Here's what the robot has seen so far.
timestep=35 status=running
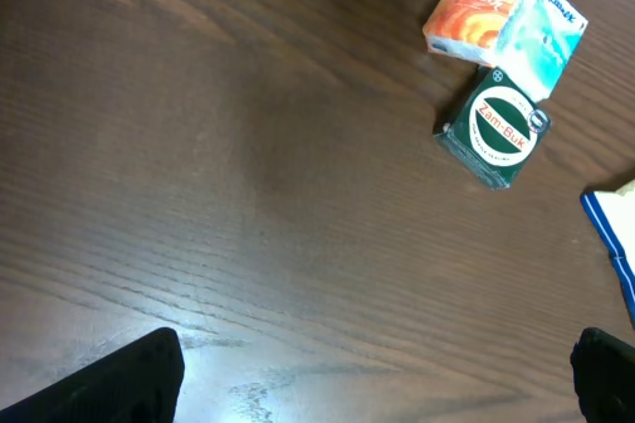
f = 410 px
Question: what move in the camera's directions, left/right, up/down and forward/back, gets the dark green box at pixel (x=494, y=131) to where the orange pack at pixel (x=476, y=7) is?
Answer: left by 19 mm, up by 76 mm, back by 23 mm

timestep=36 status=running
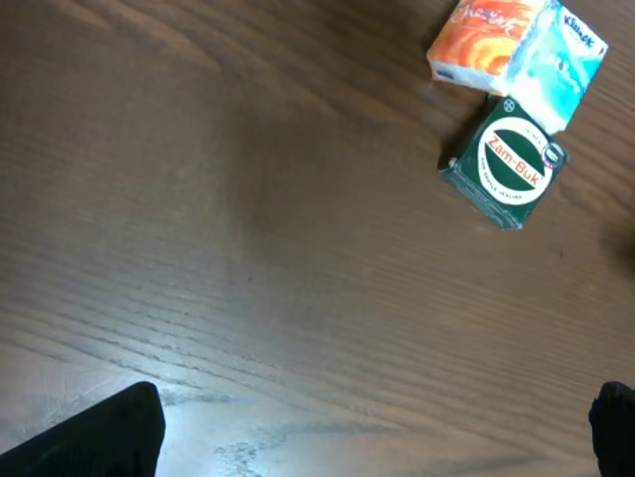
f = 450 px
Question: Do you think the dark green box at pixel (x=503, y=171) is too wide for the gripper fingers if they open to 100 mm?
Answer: no

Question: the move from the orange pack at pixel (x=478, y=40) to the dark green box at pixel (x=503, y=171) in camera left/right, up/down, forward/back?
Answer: right by 21 mm, down by 74 mm, forward by 22 mm

